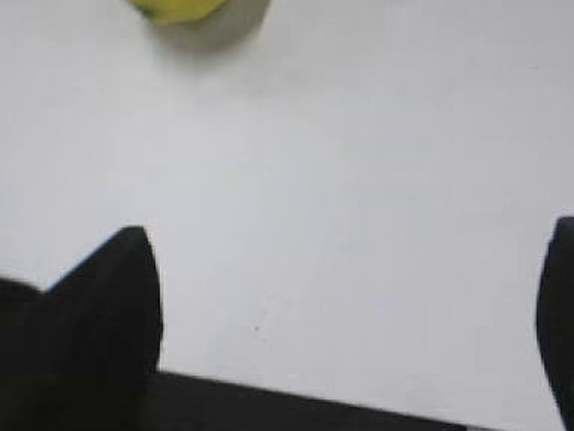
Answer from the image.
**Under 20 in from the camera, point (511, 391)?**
yes

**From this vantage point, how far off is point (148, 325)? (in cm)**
11.7

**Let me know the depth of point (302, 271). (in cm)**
31.9

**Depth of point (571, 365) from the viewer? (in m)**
0.107

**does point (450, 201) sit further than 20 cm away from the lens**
yes

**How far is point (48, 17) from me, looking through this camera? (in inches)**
14.2

